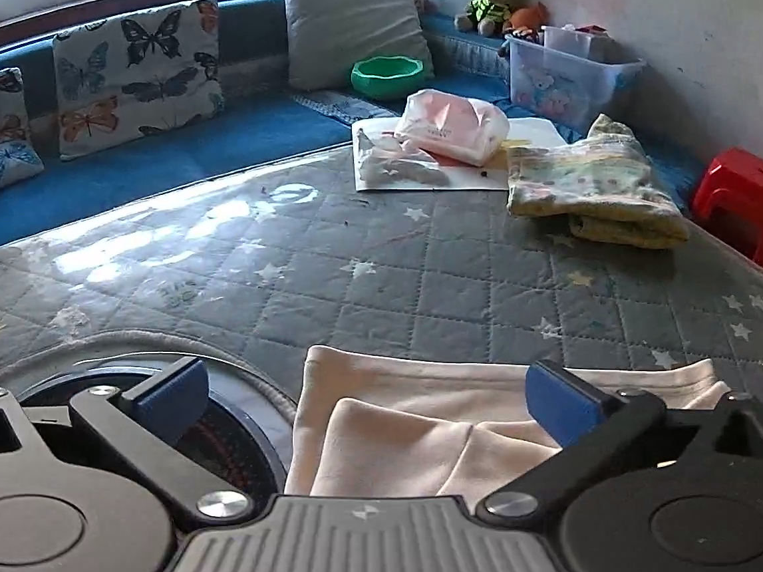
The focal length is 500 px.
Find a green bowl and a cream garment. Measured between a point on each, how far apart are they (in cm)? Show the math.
Green bowl: at (378, 76), depth ~ 160.2 cm
Cream garment: at (382, 428), depth ~ 23.7 cm
Offset across the image ~ 65.2 cm
Depth offset = 160.2 - 23.7 = 136.5 cm
Straight-line distance = sqrt(offset across the image**2 + depth offset**2) = sqrt(65.2**2 + 136.5**2) = 151.3 cm
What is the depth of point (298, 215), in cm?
47.0
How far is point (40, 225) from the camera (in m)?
1.04
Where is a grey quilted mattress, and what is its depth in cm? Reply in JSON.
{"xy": [267, 263], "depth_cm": 41.0}
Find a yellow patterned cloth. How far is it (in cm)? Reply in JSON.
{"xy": [599, 179], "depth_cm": 47.7}
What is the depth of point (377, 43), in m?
1.84
